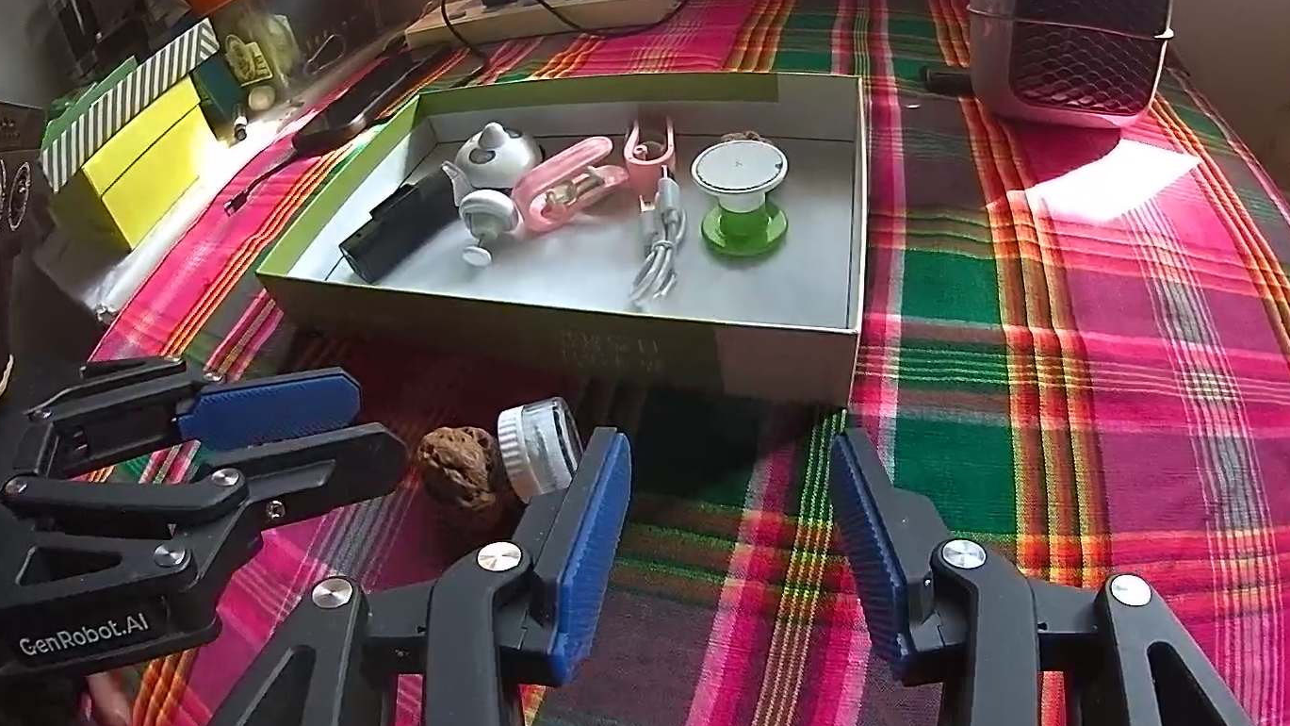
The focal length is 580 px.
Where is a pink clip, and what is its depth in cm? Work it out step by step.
Location: (563, 183)
Edge pixels: (553, 156), (583, 209)
Size in pixels = sqrt((583 - 553)^2 + (209 - 156)^2) = 61 px
Real size: about 2.6 cm
Depth = focal length * real size / size in pixels = 580 * 2.6 / 61 = 24.7 cm
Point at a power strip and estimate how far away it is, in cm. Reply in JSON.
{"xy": [636, 0], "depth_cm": 39.8}
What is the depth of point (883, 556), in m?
0.08
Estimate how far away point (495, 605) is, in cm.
6.7
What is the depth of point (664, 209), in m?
0.22
